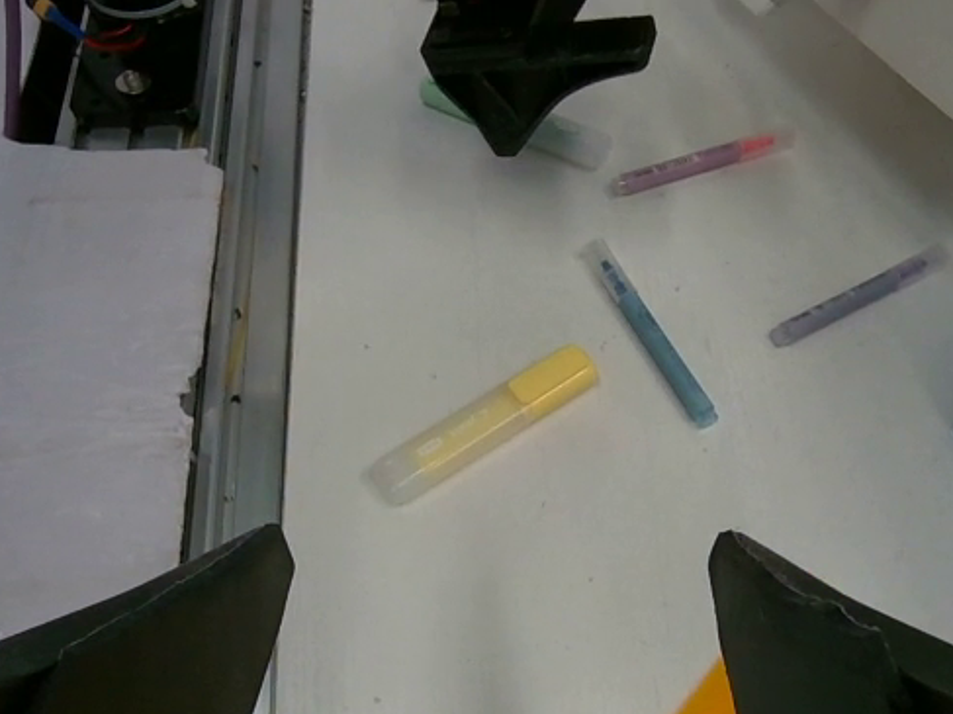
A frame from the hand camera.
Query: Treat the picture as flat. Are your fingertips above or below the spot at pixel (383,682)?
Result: The fingertips appear above the spot at pixel (383,682) in the picture.
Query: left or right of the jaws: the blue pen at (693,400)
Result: Horizontally, the blue pen at (693,400) is offset from the gripper to the right.
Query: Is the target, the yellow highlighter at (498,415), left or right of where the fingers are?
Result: The side of the gripper that the yellow highlighter at (498,415) is on is the left.
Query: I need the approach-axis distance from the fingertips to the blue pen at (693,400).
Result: Measured along the approach axis, the fingertips are short of the blue pen at (693,400) by 17.8 centimeters.
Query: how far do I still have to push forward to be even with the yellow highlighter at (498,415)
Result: The fingertips would draw level with the yellow highlighter at (498,415) after a forward move of 16.1 centimeters.
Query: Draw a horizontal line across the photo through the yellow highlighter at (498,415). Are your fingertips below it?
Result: Yes.
